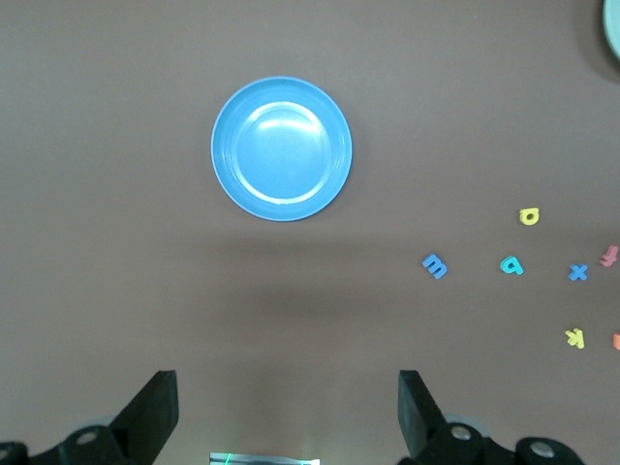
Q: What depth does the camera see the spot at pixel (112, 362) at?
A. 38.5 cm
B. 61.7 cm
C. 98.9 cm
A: B.
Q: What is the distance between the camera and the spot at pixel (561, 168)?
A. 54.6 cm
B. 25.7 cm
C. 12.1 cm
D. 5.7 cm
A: A.
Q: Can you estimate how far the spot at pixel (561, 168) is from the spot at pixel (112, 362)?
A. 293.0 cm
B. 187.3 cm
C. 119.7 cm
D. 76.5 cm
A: D.
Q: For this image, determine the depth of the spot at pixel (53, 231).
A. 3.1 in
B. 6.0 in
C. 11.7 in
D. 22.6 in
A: D.
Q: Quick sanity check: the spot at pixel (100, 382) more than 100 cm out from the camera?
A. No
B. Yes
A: A.
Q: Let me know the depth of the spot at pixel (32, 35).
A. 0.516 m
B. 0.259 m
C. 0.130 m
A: A.
